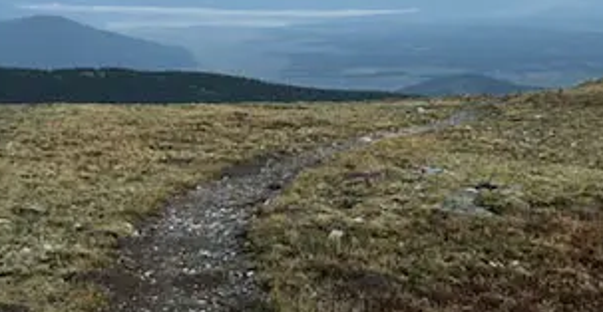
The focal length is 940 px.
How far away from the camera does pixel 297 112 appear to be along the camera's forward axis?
166 feet

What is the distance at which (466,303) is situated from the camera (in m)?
16.5

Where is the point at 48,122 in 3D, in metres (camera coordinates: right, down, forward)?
(-11.63, -1.56, 42.46)

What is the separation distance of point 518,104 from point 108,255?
37.8 m

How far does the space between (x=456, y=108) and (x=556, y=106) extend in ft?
16.9

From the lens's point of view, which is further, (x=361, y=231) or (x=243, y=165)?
(x=243, y=165)

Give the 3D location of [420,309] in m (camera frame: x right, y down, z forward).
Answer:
(2.00, 2.59, 16.06)

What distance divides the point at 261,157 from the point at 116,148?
5.61 m

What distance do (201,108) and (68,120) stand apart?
1002 centimetres

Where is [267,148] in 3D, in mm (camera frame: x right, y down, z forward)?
(-1286, -297, 35302)

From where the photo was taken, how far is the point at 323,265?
59.4 feet

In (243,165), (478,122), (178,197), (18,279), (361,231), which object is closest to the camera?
(18,279)

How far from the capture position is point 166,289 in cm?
1726

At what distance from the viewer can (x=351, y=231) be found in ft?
67.4

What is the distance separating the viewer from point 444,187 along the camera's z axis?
82.1ft

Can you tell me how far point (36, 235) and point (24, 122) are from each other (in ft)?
76.8

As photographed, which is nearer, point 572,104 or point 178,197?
point 178,197

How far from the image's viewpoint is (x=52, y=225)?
21.5m

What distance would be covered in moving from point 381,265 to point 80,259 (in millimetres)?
5956

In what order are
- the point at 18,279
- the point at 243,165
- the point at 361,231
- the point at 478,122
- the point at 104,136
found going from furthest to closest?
the point at 478,122 → the point at 104,136 → the point at 243,165 → the point at 361,231 → the point at 18,279

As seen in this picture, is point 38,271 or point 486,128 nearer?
point 38,271

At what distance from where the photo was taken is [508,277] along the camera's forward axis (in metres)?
18.0

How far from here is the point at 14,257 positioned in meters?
18.5
